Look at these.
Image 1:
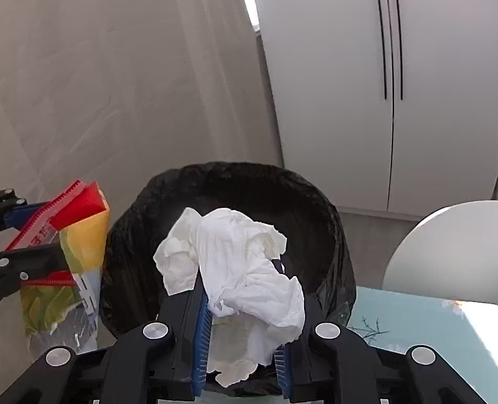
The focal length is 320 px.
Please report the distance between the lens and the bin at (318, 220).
31.4 centimeters
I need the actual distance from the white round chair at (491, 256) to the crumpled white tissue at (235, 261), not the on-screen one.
46.7 centimeters
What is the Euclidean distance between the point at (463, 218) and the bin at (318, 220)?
26.6 centimeters
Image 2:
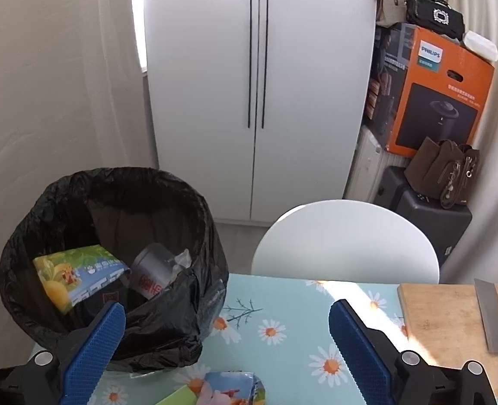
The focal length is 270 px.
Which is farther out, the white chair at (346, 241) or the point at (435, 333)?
the white chair at (346, 241)
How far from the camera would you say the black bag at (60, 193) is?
27.9 centimeters
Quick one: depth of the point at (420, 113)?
82.0 centimeters
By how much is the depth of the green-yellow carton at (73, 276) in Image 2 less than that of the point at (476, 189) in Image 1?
89.5 centimeters
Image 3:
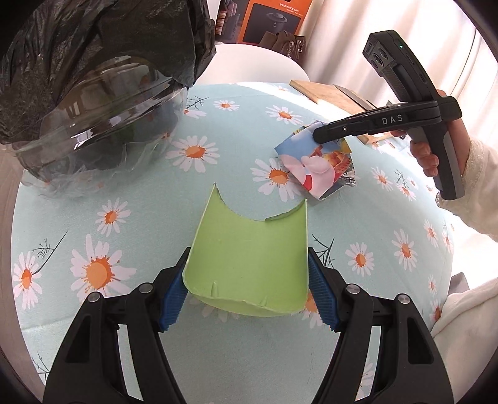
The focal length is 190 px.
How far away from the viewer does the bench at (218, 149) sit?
21.6 centimeters
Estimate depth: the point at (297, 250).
11.4 centimeters
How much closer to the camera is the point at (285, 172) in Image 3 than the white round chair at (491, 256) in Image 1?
16.3 centimeters
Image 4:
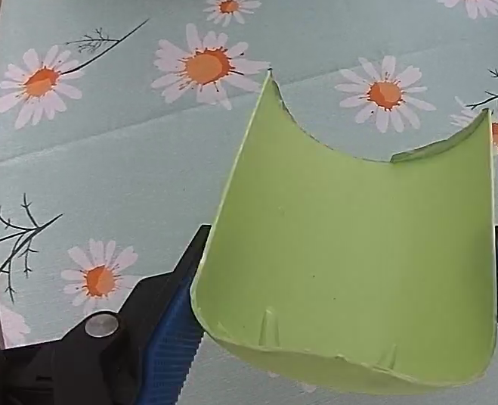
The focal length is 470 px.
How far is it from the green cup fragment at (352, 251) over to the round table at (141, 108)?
16.8 centimeters
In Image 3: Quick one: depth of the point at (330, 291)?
7.5 centimeters
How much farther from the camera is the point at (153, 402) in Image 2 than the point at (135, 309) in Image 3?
18.9 centimeters
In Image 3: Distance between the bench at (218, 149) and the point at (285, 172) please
8.2 centimeters
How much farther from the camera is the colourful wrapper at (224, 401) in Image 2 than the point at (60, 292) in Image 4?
3.2 centimeters
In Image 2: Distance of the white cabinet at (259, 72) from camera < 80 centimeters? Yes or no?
no
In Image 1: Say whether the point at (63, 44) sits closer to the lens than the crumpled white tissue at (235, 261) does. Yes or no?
no
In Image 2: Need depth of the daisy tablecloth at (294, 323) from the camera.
35.8 centimeters
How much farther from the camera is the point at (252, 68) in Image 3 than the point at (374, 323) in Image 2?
5.9 centimeters
